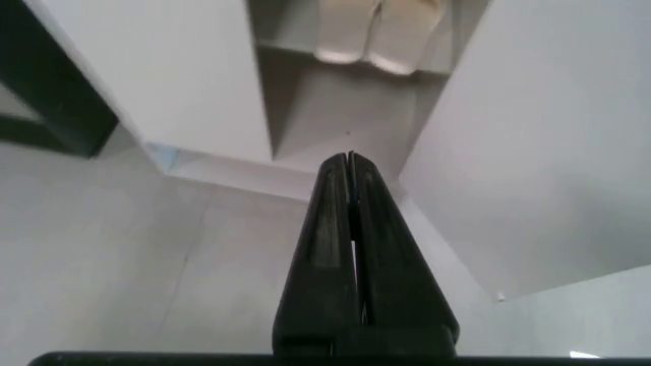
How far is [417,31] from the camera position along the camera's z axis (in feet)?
1.711

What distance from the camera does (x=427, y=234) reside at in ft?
2.436

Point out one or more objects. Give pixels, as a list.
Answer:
- floor (121, 265)

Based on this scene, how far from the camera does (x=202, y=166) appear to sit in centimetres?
81.2

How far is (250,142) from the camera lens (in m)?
0.650

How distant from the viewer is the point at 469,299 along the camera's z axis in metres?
0.679
